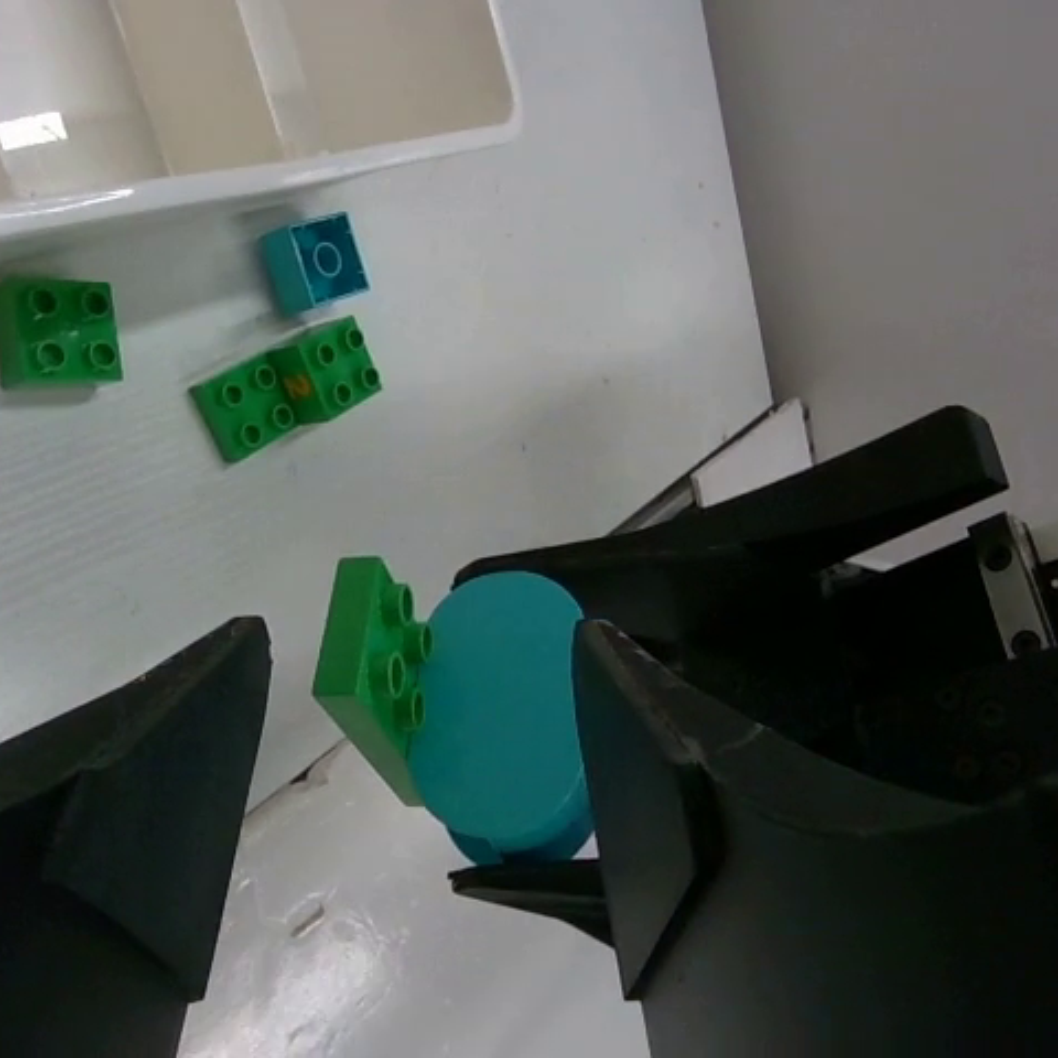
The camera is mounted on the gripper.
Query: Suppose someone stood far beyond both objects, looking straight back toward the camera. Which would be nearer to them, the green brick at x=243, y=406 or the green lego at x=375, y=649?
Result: the green brick
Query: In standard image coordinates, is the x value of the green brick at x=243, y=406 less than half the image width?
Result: yes
